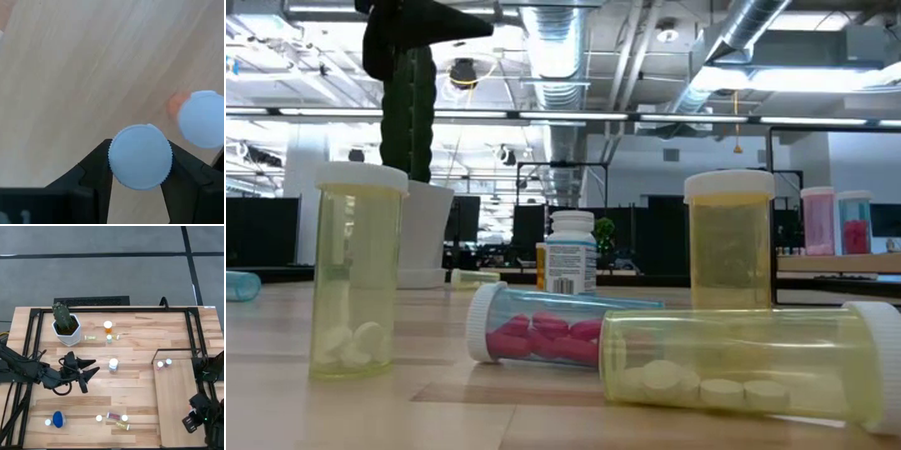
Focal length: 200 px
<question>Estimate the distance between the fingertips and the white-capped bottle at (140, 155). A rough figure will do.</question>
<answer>3 centimeters</answer>
